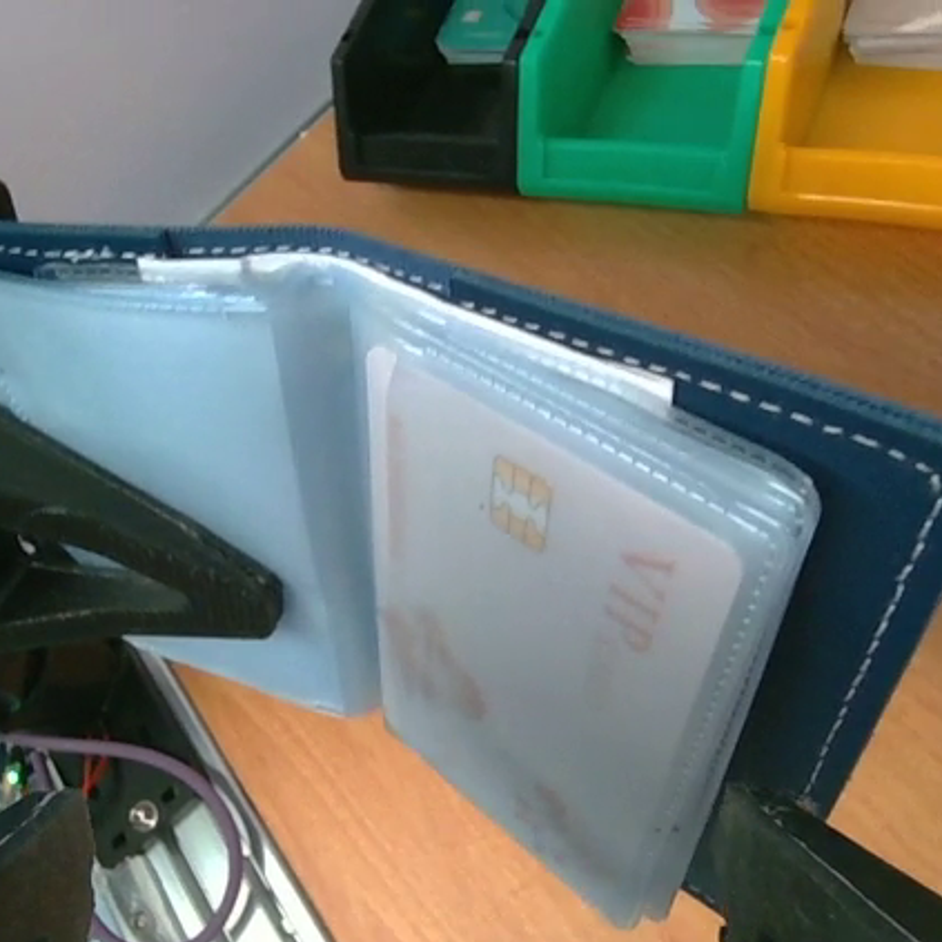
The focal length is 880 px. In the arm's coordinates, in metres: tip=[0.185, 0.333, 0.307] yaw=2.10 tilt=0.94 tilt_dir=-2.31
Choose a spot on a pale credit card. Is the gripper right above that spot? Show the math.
Pale credit card: at (557, 591)
Where the gripper would land: (541, 873)
Error right in the picture ≈ 0.017 m
Error up in the picture ≈ 0.029 m
Picture right, in the arm's axes = (cos(yaw), sin(yaw)) = (cos(2.10), sin(2.10)) = (-0.505, 0.863)
Picture up, in the arm's axes = (-sin(yaw), cos(yaw)) = (-0.863, -0.505)
Move = error right × picture right + error up × picture up = 0.017 × (-0.505, 0.863) + 0.029 × (-0.863, -0.505) = (-0.034, 0.000) m
Goal = tip + move = (0.185, 0.333) + (-0.034, 0.000) = (0.151, 0.333) m
Length of the move = √((-0.034)² + 0.000²) = 0.034 m
Lined up (within 0.02 m)? 0.034 ≥ 0.02, so no
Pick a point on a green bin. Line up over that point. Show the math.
Green bin: at (638, 163)
Where the gripper would land: (541, 873)
Error right in the picture ≈ 0.024 m
Error up in the picture ≈ 0.339 m
Picture right, in the arm's axes = (cos(yaw), sin(yaw)) = (cos(2.10), sin(2.10)) = (-0.505, 0.863)
Picture up, in the arm's axes = (-sin(yaw), cos(yaw)) = (-0.863, -0.505)
Move = error right × picture right + error up × picture up = 0.024 × (-0.505, 0.863) + 0.339 × (-0.863, -0.505) = (-0.305, -0.150) m
Goal = tip + move = (0.185, 0.333) + (-0.305, -0.150) = (-0.120, 0.183) m
Length of the move = √((-0.305)² + (-0.150)²) = 0.340 m
Already lined up (within 0.02 m)? 0.340 ≥ 0.02, so no
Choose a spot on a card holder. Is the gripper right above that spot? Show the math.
Card holder: at (891, 511)
Where the gripper would land: (541, 873)
Error right in the picture ≈ 0.052 m
Error up in the picture ≈ 0.026 m
Picture right, in the arm's axes = (cos(yaw), sin(yaw)) = (cos(2.10), sin(2.10)) = (-0.505, 0.863)
Picture up, in the arm's axes = (-sin(yaw), cos(yaw)) = (-0.863, -0.505)
Move = error right × picture right + error up × picture up = 0.052 × (-0.505, 0.863) + 0.026 × (-0.863, -0.505) = (-0.049, 0.032) m
Goal = tip + move = (0.185, 0.333) + (-0.049, 0.032) = (0.136, 0.365) m
Length of the move = √((-0.049)² + 0.032²) = 0.059 m
Lined up (within 0.02 m)? 0.059 ≥ 0.02, so no
